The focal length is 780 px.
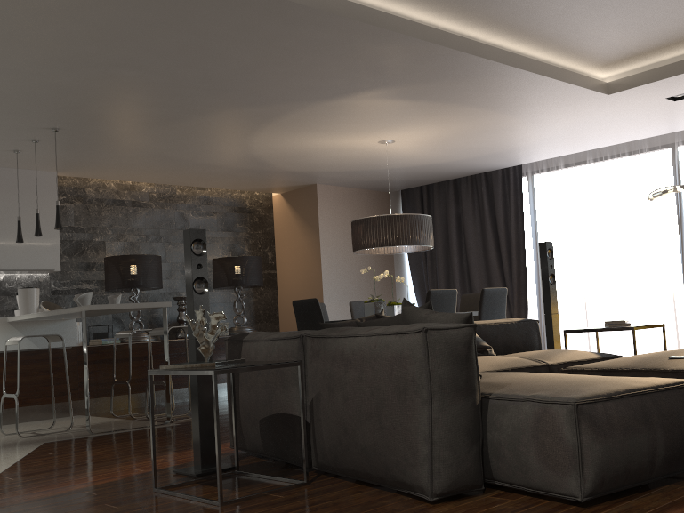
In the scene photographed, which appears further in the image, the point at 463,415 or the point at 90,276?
the point at 90,276

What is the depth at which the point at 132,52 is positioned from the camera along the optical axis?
201 inches

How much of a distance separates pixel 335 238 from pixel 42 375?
3.76 meters

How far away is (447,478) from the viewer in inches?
117

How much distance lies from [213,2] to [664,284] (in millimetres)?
6125

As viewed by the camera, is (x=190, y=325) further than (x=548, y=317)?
No

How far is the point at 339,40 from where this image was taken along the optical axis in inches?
196

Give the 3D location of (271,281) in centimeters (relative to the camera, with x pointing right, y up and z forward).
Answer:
(-91, -33, 1049)

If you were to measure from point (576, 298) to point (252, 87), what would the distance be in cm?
511

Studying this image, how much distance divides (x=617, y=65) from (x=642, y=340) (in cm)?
363

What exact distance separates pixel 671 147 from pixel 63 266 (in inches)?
267

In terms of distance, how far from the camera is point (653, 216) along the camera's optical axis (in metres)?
8.54

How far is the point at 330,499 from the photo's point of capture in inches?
127

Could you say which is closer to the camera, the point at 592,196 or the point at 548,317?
the point at 548,317

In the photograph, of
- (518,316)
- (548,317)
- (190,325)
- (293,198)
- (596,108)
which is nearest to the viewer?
(190,325)

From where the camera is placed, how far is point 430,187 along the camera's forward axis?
10661 millimetres

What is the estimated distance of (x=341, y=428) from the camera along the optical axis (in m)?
3.47

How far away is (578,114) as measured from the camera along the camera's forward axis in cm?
700

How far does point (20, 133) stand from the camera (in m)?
6.97

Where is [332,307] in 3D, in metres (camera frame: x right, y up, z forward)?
(-0.11, -0.63, 9.85)

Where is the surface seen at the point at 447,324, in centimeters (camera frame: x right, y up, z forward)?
(43, -28, 312)

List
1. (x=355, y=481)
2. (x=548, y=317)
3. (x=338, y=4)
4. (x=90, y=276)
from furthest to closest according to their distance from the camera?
(x=90, y=276)
(x=548, y=317)
(x=338, y=4)
(x=355, y=481)

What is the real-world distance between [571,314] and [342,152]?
11.2 feet
